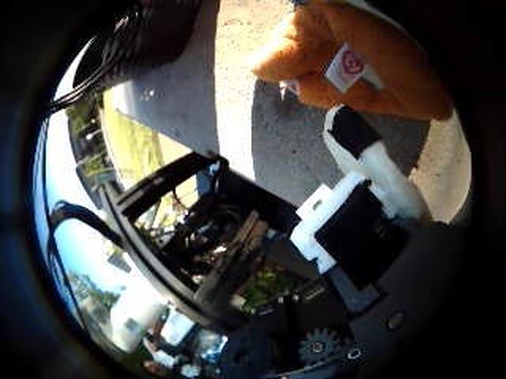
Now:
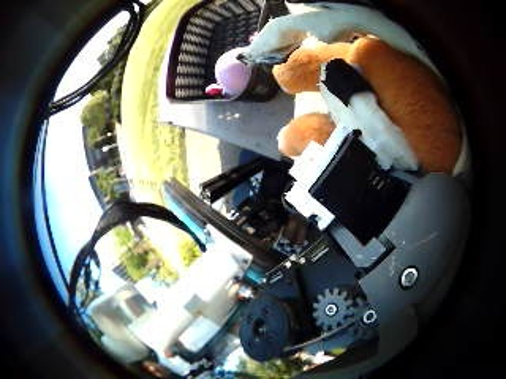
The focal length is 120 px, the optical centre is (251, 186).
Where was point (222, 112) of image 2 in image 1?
[141, 93]
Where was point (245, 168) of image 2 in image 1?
[182, 163]
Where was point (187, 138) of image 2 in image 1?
hidden
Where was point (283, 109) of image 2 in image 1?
[197, 64]
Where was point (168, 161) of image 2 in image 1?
[143, 145]
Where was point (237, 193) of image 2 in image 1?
[200, 185]
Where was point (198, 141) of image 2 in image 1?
hidden
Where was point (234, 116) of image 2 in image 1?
[150, 93]
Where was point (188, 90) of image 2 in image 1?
out of view
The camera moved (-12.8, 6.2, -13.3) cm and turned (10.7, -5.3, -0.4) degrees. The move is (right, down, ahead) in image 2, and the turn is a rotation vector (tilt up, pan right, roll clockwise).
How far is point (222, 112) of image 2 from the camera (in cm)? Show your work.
Same point in image 1: (141, 93)
Lens distortion: too large to triangulate
Depth ≈ 34.1 cm
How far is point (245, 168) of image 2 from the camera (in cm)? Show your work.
Same point in image 1: (182, 163)
Lens distortion: too large to triangulate
Depth ≈ 42.1 cm
